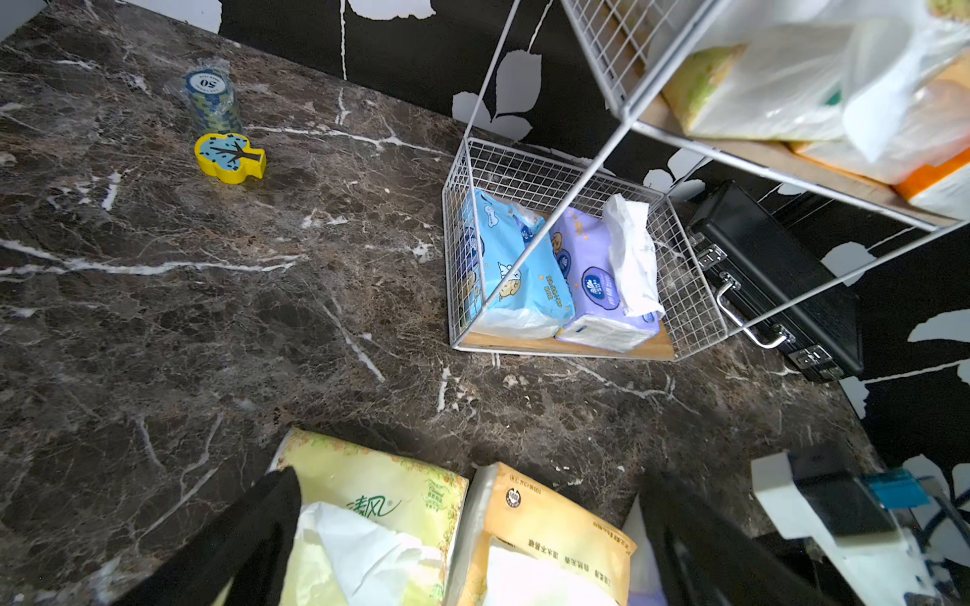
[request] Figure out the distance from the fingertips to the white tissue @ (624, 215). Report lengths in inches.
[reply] about 13.0 in
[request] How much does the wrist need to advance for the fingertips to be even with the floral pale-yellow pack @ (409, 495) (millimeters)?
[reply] about 72 mm
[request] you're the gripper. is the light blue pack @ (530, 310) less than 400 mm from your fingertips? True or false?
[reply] true
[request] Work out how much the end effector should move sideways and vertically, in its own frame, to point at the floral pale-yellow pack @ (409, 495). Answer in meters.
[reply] left 0.041 m, then down 0.110 m
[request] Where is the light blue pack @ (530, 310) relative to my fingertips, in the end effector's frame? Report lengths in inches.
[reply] right 1.9 in, then down 2.4 in, then forward 7.9 in
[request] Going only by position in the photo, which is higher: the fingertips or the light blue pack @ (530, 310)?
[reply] the light blue pack @ (530, 310)
